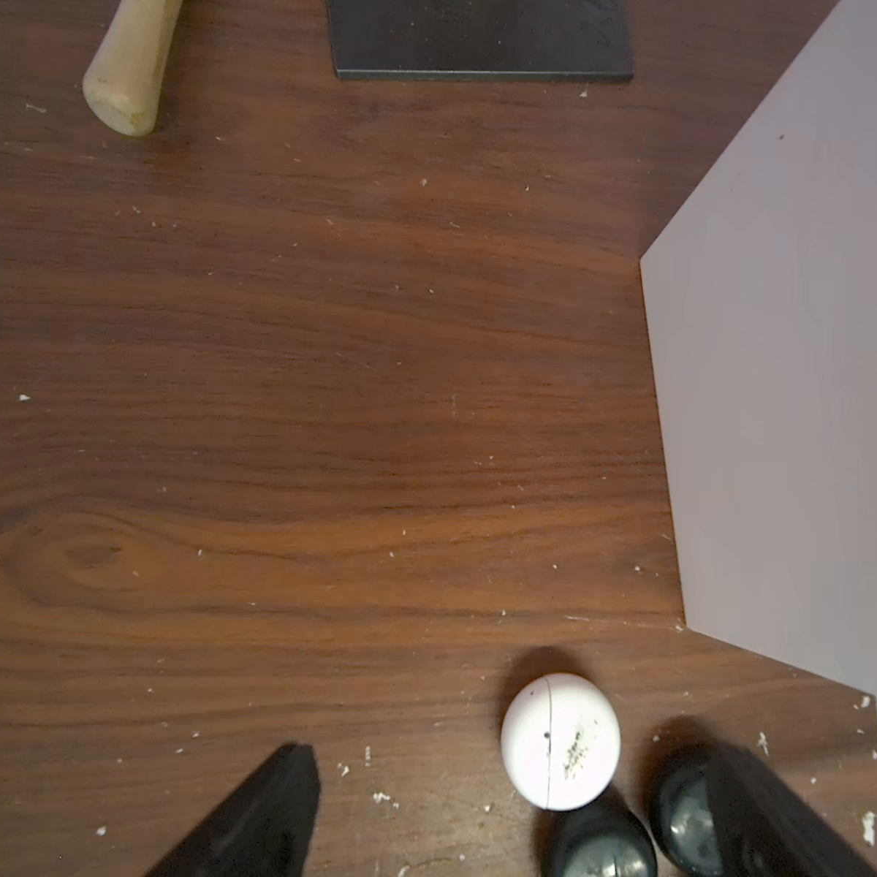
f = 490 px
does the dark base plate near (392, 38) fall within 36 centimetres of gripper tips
yes
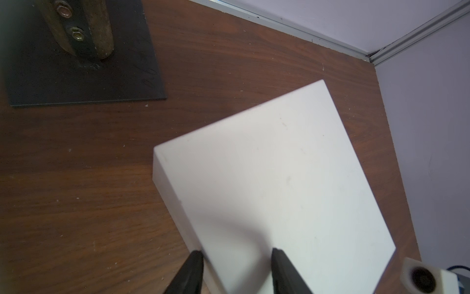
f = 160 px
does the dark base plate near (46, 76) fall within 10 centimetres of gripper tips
no
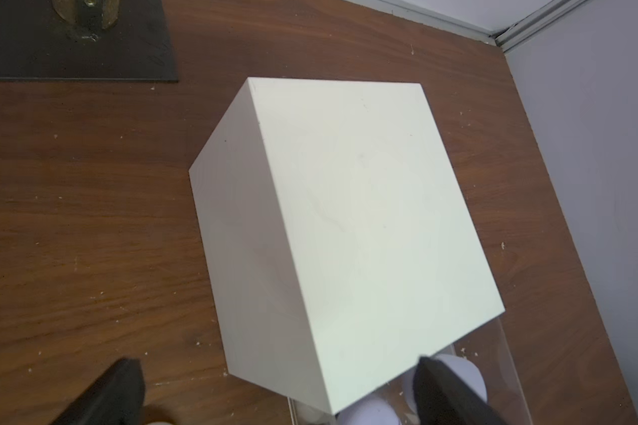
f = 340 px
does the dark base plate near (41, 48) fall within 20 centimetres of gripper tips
no
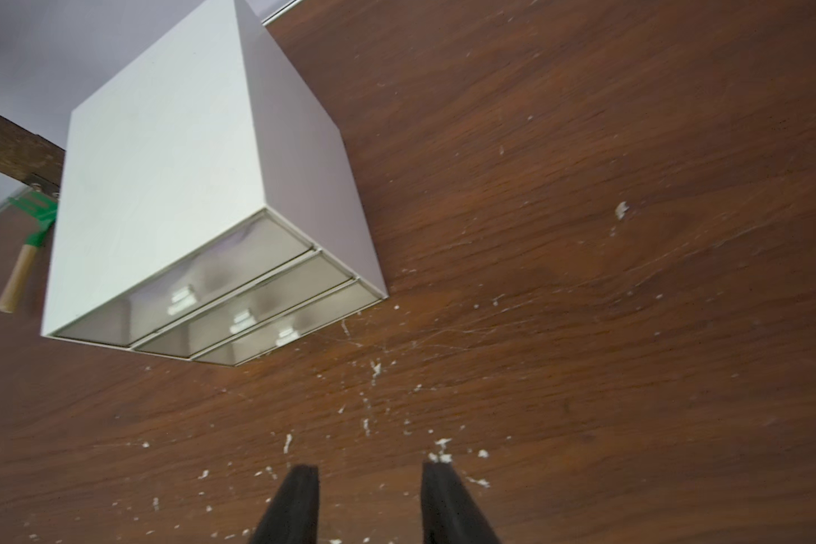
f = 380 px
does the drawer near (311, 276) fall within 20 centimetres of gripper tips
yes
